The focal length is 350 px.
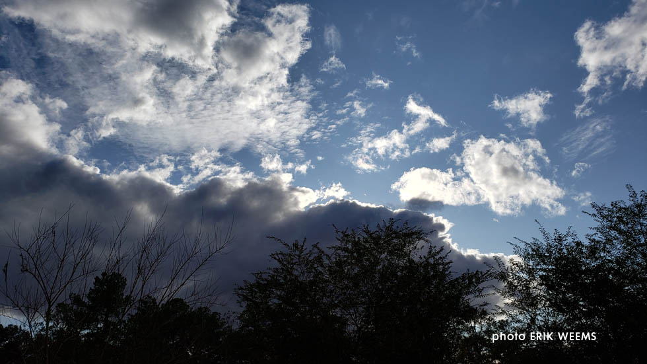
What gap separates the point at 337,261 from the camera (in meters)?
17.7

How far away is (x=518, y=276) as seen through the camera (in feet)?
55.1

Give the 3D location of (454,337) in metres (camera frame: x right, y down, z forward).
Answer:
(5.52, 6.56, 14.79)

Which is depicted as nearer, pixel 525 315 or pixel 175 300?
pixel 175 300

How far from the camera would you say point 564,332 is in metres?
13.8

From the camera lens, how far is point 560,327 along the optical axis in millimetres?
14094

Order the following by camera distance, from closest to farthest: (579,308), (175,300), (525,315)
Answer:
(175,300), (579,308), (525,315)

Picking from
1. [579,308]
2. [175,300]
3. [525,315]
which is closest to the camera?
[175,300]

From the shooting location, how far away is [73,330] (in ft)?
19.5

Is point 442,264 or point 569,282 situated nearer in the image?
point 569,282

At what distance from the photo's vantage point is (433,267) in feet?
55.1

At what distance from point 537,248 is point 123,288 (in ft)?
55.6

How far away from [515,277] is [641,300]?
4794 millimetres

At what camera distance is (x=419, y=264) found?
16.9 m

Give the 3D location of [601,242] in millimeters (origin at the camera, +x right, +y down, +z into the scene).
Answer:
(11769, 2541, 14852)

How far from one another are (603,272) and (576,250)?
140cm

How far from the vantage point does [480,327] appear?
19.9 m

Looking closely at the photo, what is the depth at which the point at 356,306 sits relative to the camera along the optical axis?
1580cm

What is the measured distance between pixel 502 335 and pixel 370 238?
8.35 meters

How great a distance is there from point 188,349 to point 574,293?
14687 mm

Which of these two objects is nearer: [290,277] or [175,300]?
[175,300]

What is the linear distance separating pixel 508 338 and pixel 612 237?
662cm

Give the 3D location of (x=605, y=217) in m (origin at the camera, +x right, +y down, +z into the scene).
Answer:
(12.55, 1.56, 15.62)
